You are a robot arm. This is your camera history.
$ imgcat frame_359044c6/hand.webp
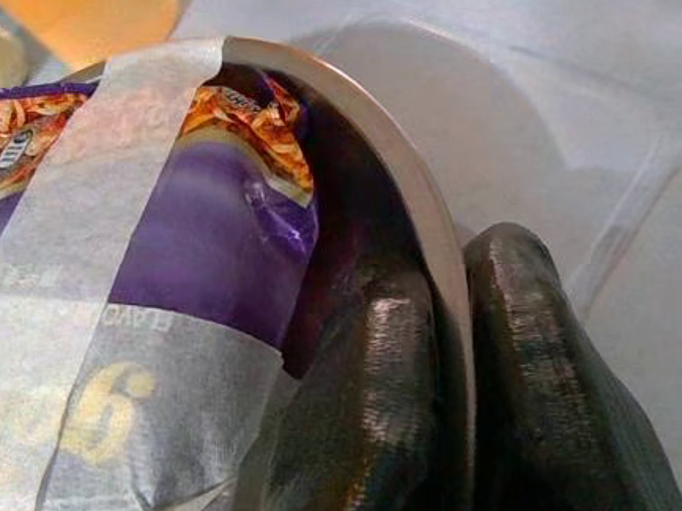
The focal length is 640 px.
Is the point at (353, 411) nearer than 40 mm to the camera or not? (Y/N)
N
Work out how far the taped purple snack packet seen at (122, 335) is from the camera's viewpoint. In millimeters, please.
about 99 mm
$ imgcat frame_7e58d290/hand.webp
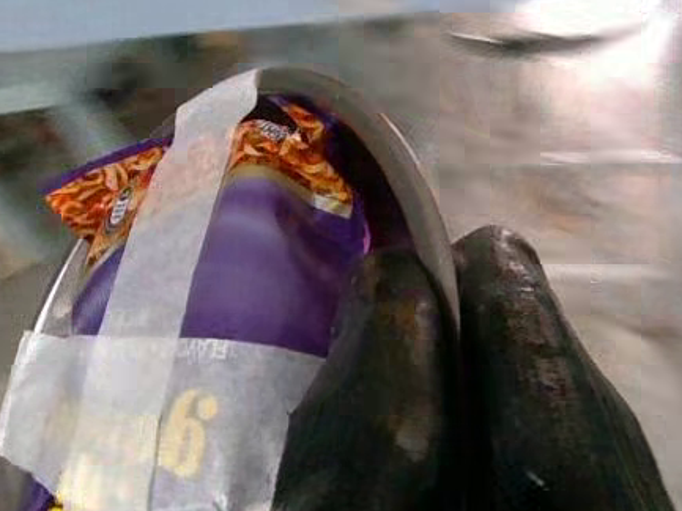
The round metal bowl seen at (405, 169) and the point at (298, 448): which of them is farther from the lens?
the round metal bowl seen at (405, 169)
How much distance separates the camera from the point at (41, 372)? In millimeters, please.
about 155 mm
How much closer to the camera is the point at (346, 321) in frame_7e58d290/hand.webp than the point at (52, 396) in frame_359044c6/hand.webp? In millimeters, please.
22 mm
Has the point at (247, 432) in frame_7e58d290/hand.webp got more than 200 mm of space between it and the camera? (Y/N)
N
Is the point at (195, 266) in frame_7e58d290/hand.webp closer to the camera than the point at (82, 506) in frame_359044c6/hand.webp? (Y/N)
N
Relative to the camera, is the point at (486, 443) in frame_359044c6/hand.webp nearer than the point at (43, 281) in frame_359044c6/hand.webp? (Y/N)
Y
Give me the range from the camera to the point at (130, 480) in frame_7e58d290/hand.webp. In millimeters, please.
about 113 mm
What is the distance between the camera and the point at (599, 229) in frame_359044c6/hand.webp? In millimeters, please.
about 113 mm
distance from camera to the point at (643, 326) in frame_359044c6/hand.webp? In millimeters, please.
about 102 mm
